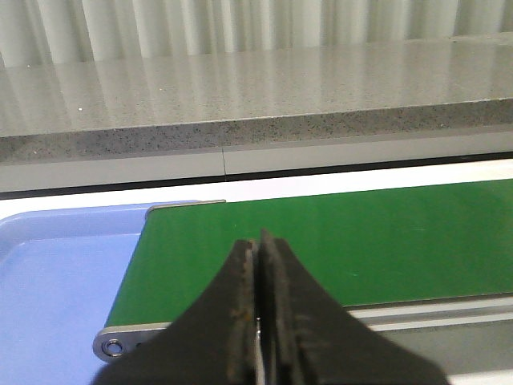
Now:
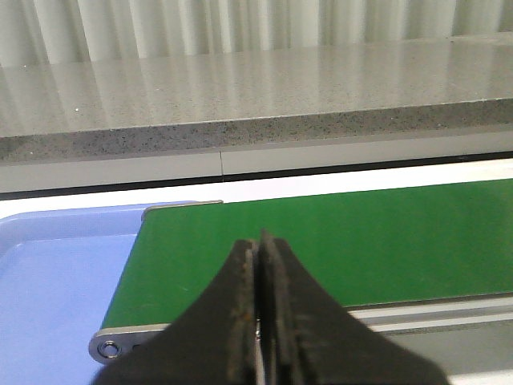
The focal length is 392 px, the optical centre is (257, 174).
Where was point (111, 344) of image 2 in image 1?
[115, 342]
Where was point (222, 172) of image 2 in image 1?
[225, 172]
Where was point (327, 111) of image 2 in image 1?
[330, 110]
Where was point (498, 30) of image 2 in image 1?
[500, 30]
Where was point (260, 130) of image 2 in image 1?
[263, 130]
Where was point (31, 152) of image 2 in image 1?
[35, 152]
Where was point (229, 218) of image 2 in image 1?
[232, 217]
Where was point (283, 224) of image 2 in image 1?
[286, 223]
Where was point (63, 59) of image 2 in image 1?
[66, 59]
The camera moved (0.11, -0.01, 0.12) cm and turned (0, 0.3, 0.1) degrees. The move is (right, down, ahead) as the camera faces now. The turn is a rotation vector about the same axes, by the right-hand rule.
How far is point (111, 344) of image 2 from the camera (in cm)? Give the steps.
Match in image 1: (115, 342)
Lens distortion: small
With the camera's turn undone = (115, 342) rotated by (0, -0.3, -0.1) degrees = (113, 343)
Parallax in x = 113 - 111 = 2 px, too small to triangulate
Depth ~ 25.3 cm
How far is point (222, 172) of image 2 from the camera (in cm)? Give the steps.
Match in image 1: (225, 172)
Lens distortion: small
With the camera's turn undone = (225, 172) rotated by (0, -0.3, -0.1) degrees = (223, 172)
Parallax in x = 223 - 222 = 1 px, too small to triangulate
Depth ~ 58.9 cm
